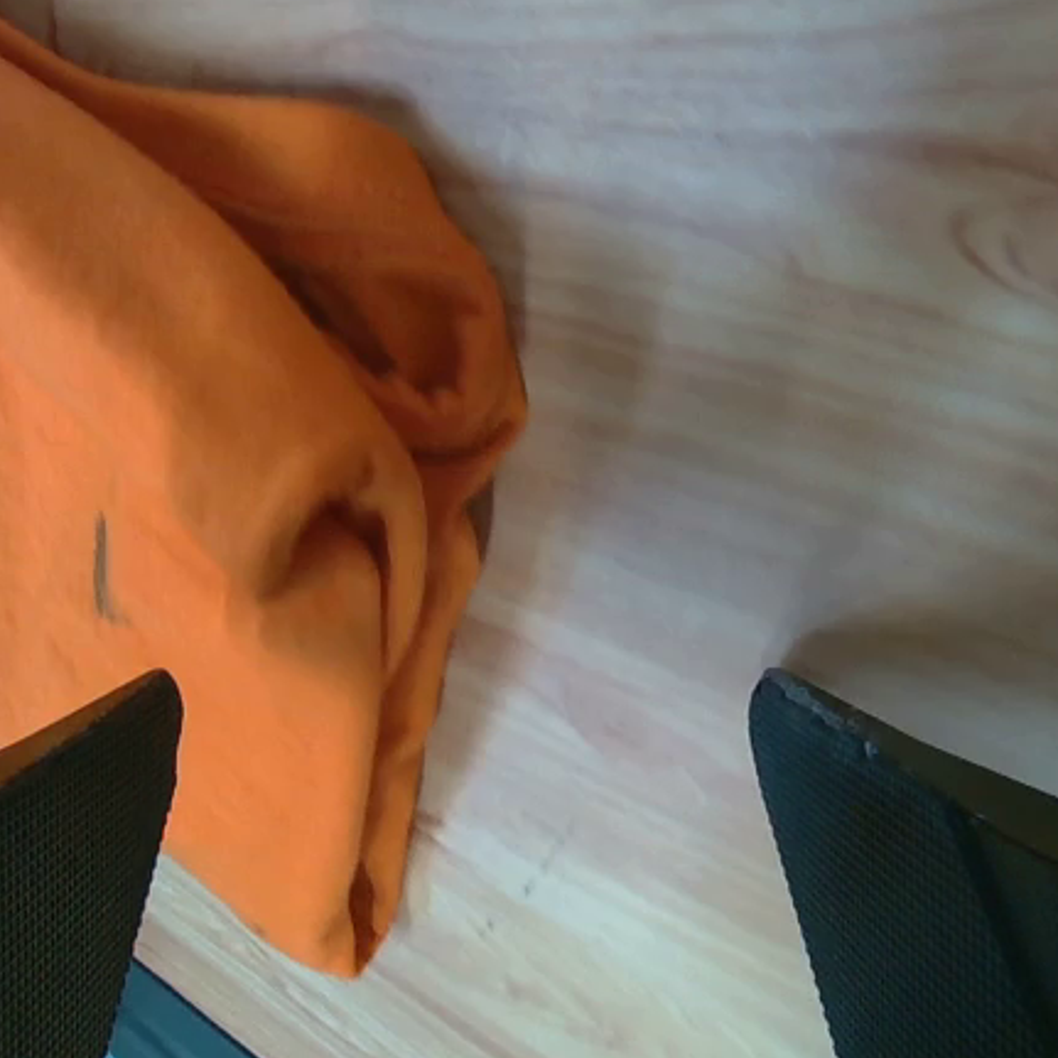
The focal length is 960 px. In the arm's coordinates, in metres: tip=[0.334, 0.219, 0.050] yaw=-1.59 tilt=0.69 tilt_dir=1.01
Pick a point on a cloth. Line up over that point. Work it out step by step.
Cloth: at (123, 379)
Where the gripper would land: (566, 610)
Gap right in the image ≈ -0.052 m
Gap up in the image ≈ 0.046 m
Image right, in the arm's axes = (cos(yaw), sin(yaw)) = (cos(-1.59), sin(-1.59)) = (-0.019, -1.000)
Image up, in the arm's axes = (-sin(yaw), cos(yaw)) = (1.000, -0.019)
Move = gap right * image right + gap up * image up = -0.052 * (-0.019, -1.000) + 0.046 * (1.000, -0.019) = (0.047, 0.051) m
New position = tip + move = (0.334, 0.219) + (0.047, 0.051) = (0.381, 0.270) m
Distance to move = sqrt(0.047^2 + 0.051^2) = 0.069 m
Lined up already (within 0.02 m)? 0.069 >= 0.02, so no
